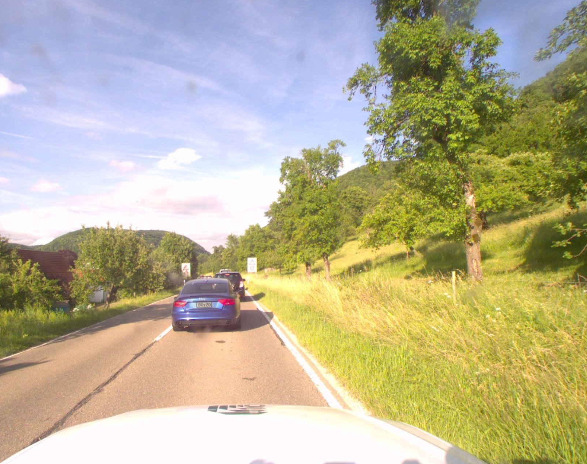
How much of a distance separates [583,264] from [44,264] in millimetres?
51116

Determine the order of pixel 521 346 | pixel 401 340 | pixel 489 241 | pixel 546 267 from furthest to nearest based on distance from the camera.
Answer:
pixel 489 241
pixel 546 267
pixel 401 340
pixel 521 346

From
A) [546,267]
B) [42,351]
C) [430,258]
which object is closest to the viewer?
[42,351]

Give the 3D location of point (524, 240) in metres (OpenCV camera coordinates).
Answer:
(8.02, 0.38, 14.29)

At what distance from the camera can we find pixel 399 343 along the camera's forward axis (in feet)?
20.2

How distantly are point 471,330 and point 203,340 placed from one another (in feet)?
16.7

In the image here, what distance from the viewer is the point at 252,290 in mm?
26664

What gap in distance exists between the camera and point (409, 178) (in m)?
10.3

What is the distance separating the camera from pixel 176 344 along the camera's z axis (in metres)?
7.13

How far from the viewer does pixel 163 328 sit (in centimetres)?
934

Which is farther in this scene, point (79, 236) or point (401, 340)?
point (79, 236)

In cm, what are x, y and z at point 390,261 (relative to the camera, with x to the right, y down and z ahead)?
(616, 200, 2495)

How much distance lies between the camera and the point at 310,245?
2301 centimetres

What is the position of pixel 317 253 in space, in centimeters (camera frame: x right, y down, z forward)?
(126, 129, 2172)

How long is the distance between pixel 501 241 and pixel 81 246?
976 inches

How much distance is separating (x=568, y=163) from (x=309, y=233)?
44.7 ft

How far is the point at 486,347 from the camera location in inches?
200

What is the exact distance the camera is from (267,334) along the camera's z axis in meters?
8.26

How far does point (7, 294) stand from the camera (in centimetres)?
1961

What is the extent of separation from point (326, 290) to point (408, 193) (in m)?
3.87

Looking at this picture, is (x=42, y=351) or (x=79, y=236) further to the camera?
(x=79, y=236)

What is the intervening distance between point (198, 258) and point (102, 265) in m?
33.3

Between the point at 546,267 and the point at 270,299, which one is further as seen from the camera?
the point at 270,299
